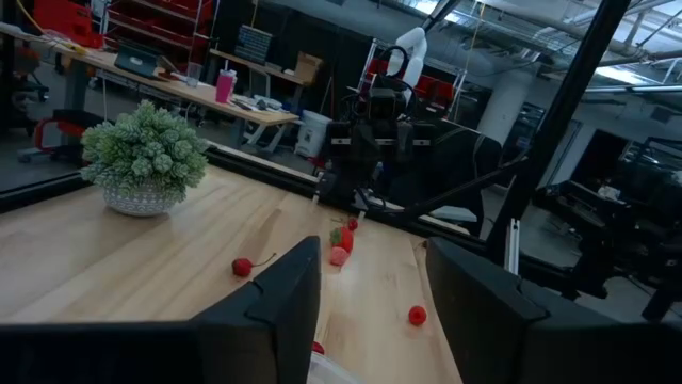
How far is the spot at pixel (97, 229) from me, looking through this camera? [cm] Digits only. 41.4
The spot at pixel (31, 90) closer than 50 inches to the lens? No
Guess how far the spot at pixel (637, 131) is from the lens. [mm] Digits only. 4326
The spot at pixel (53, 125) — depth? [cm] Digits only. 242.8
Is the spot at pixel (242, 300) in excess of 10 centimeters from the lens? No
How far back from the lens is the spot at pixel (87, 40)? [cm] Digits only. 233.3
